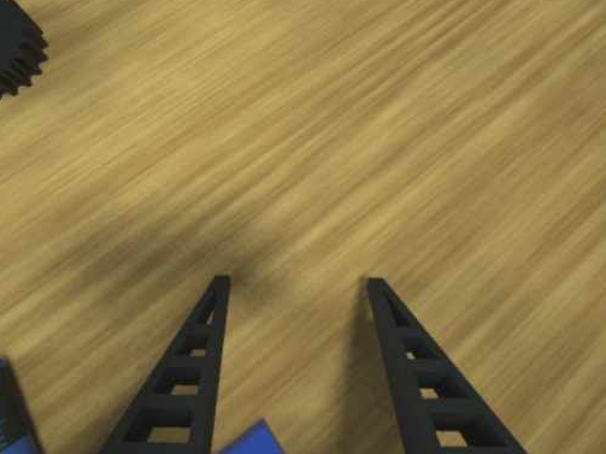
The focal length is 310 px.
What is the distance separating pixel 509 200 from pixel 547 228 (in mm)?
17

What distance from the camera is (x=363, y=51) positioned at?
12.8 centimetres

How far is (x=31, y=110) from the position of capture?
0.105 metres

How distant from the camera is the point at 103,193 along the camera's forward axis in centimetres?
10.6

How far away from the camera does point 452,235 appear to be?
0.404ft

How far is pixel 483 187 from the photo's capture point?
127mm

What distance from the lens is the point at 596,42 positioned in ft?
0.473

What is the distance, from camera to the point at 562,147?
135 mm

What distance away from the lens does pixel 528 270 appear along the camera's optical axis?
12.6 centimetres

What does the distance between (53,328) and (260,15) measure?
0.460 ft

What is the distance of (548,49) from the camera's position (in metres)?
0.140

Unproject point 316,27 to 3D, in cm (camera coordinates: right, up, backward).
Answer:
(0.5, 8.4, -12.6)

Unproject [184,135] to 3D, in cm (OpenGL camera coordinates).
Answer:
(-4.5, 3.5, -11.2)

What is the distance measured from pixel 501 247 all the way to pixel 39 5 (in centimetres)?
20.4

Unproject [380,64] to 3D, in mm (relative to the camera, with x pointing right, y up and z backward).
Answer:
(31, 67, -128)
